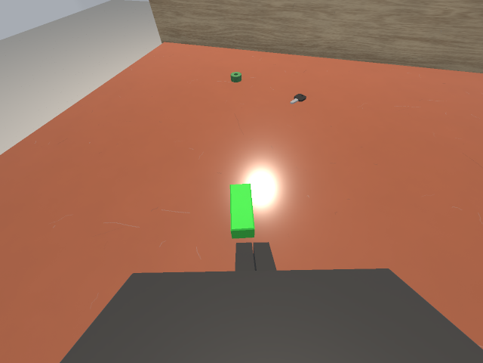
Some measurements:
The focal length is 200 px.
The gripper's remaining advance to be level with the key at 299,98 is 31.6 cm.
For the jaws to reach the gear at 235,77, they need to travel 1.8 cm left, 21.2 cm up and 37.7 cm forward.
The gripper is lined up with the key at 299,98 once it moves 11.4 cm right and 15.4 cm up.
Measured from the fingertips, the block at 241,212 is 10.1 cm away.
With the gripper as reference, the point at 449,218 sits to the right.
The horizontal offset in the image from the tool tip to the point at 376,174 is 19.1 cm right.
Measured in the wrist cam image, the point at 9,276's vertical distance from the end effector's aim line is 7.7 cm down.
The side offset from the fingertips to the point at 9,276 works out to 26.3 cm left.
